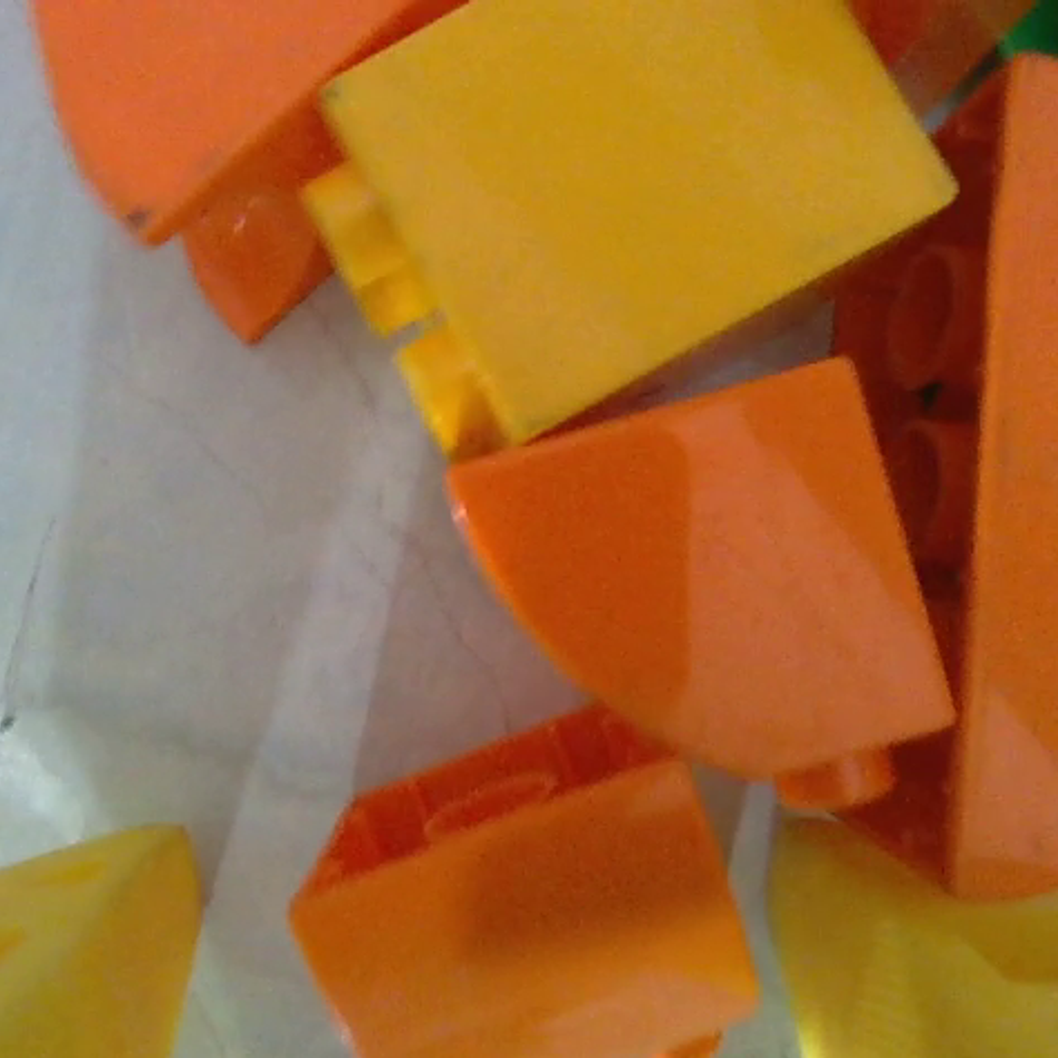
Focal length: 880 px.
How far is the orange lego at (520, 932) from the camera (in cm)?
6.8
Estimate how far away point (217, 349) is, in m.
0.10
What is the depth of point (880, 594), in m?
0.06
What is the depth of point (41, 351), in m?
0.10
